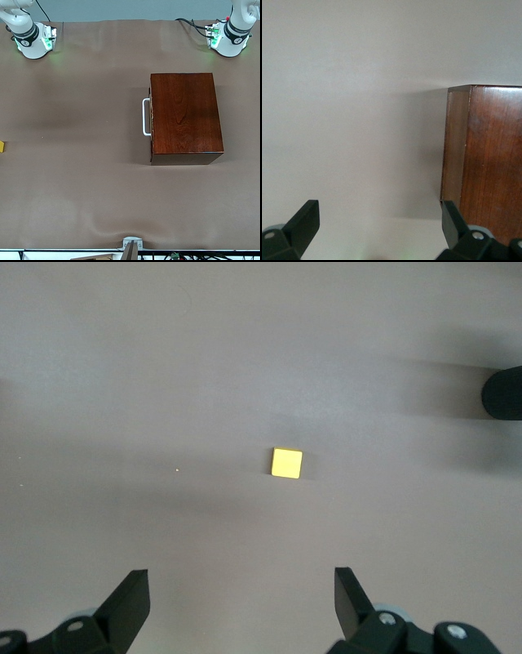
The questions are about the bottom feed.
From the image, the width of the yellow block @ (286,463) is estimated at 2.1 inches.
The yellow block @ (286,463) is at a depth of 22.5 inches.
